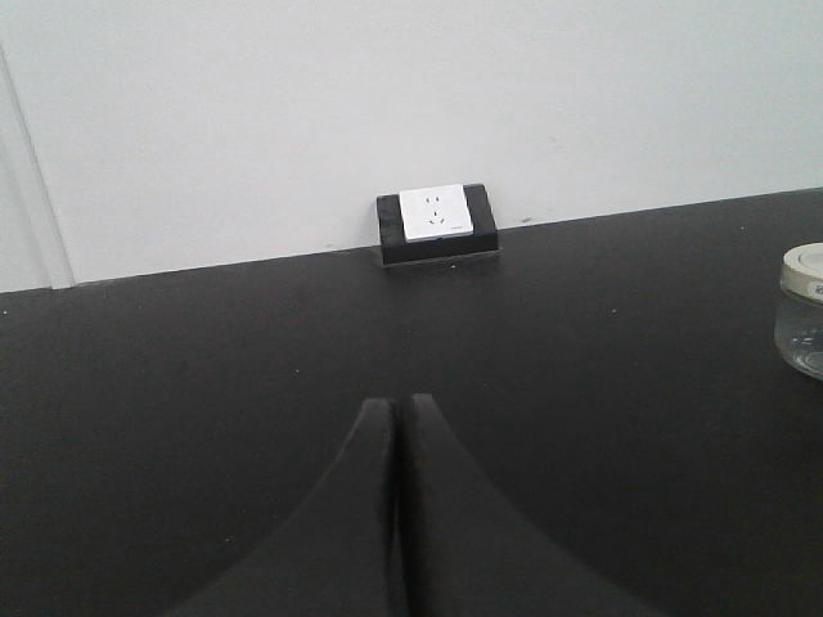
Could you estimate how far the jar is from the fingertips of the gripper?
1. 16.4 inches
2. 6.9 inches
3. 10.6 inches
-> 1. 16.4 inches
Give me the side offset to the lid, measured from the fingertips.
1. 10.8 inches to the right
2. 10.8 inches to the left
-> 1. 10.8 inches to the right
What is the distance between the camera and the lid?
1. 16.6 inches
2. 27.6 inches
-> 1. 16.6 inches
